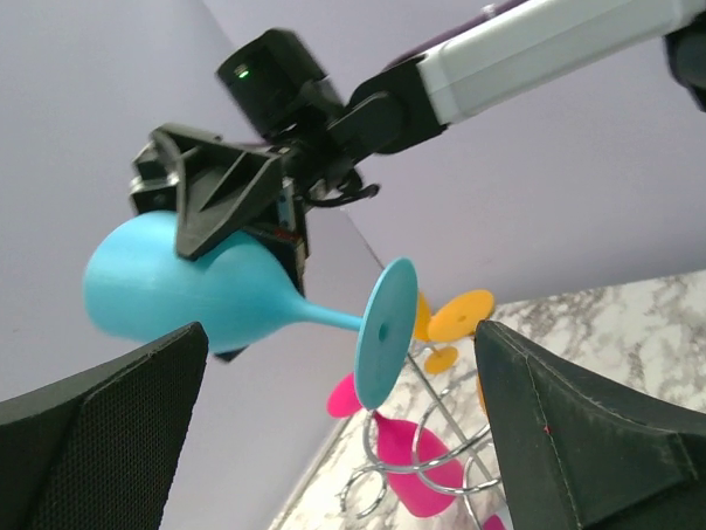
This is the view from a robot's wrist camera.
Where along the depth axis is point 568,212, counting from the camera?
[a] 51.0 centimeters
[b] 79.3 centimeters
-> [b]
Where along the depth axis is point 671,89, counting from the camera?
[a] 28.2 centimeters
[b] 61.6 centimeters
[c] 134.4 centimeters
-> [b]
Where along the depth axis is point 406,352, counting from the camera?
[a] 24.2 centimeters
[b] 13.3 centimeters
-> [a]
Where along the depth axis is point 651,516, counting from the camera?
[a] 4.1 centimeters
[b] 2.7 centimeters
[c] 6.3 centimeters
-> [c]
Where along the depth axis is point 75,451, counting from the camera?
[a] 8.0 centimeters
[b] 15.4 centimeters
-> [a]
